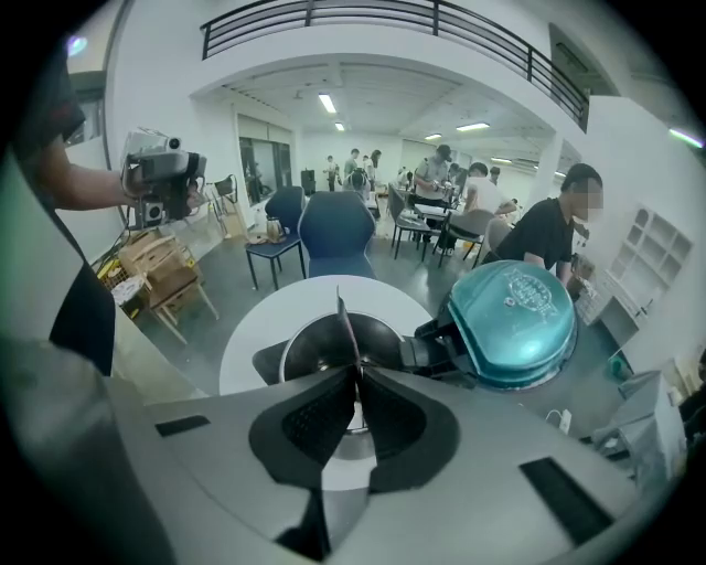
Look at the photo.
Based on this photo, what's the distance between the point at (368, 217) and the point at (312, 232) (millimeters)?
372
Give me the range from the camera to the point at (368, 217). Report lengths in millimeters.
1031
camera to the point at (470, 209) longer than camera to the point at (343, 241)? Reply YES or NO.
YES
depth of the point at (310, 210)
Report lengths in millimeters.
954
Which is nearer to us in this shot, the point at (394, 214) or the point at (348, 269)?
point at (348, 269)
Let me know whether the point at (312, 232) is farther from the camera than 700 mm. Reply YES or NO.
YES
